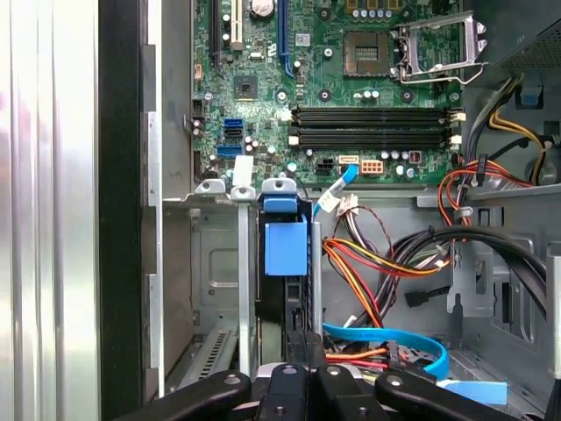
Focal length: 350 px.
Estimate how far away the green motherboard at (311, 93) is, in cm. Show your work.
Physical size ≈ 24.5 cm
Edge pixels: (194, 93), (460, 93)
Size in the image = 460 − 194 = 266 px
Depth = focal length × physical size ÷ size in the image = 350 × 24.5 ÷ 266 = 32.2 cm
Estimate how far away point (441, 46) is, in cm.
31.6
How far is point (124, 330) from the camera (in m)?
0.156
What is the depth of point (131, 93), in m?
0.157
